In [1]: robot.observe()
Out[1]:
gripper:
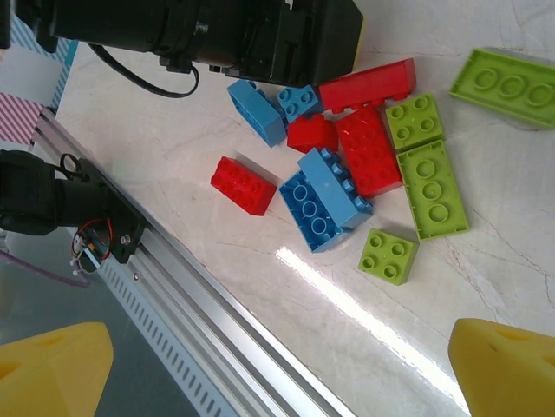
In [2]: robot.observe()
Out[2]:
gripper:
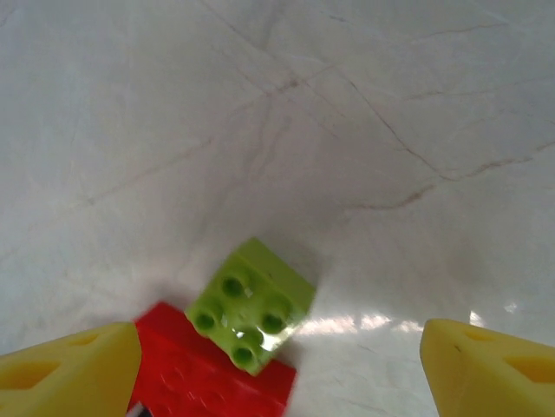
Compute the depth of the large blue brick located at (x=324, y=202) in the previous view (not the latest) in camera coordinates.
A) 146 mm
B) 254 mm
B
